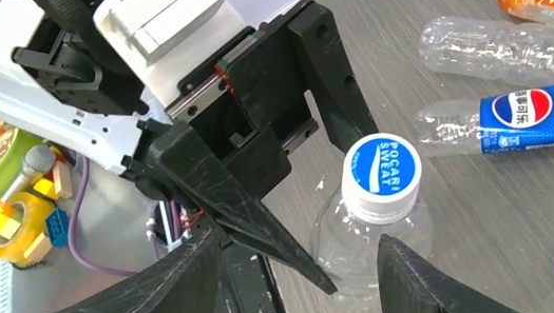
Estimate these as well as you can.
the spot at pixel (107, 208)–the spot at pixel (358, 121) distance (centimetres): 61.9
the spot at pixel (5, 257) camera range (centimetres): 78.4
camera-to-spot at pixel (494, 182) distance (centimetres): 45.5
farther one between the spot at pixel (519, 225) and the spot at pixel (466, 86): spot at pixel (466, 86)
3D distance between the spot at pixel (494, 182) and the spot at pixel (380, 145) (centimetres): 33.7
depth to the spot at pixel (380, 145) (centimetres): 17.4
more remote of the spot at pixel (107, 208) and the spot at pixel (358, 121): spot at pixel (107, 208)
